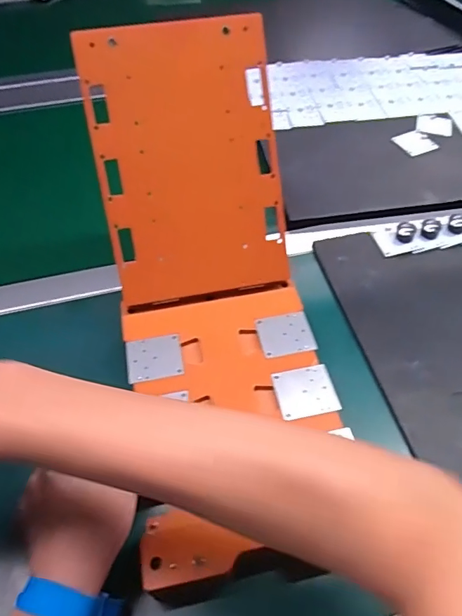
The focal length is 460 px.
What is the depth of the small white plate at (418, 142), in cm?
64.4
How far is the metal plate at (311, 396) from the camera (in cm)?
38.7
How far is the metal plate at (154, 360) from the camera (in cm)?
41.6
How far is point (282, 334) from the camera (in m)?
0.425
